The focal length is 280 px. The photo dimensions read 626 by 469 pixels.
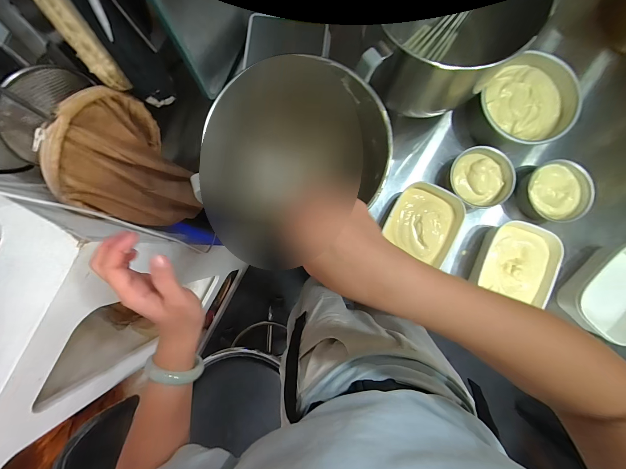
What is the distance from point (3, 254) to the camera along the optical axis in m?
0.325

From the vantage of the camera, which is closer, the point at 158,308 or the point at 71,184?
the point at 158,308

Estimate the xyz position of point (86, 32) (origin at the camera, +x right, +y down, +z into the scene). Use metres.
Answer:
(-0.257, -0.228, 0.313)

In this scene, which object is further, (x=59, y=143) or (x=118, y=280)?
(x=59, y=143)

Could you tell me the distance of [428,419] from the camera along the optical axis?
28.1 centimetres

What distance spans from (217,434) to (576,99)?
1.089 meters

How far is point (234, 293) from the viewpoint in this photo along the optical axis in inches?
50.98

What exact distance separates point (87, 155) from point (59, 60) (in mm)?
193

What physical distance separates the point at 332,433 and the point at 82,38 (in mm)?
496

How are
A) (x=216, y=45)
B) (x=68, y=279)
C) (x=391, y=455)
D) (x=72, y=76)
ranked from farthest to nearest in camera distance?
(x=216, y=45) > (x=72, y=76) > (x=68, y=279) > (x=391, y=455)

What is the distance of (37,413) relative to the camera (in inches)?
15.44

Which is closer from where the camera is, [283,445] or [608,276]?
[283,445]

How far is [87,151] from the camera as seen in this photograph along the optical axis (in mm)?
377

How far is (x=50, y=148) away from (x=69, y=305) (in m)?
0.193

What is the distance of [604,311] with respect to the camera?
1.955 feet

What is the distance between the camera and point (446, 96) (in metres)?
0.452

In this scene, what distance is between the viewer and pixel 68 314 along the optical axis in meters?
0.354

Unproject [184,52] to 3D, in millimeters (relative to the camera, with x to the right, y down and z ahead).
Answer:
(-191, -269, 412)

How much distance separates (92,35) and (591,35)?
980 mm

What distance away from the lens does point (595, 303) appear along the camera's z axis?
2.032 ft

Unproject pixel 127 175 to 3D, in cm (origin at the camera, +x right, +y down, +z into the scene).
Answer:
(-29.1, -9.1, 43.2)

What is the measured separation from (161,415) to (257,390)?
502 millimetres

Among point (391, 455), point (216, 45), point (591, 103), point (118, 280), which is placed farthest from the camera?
point (591, 103)
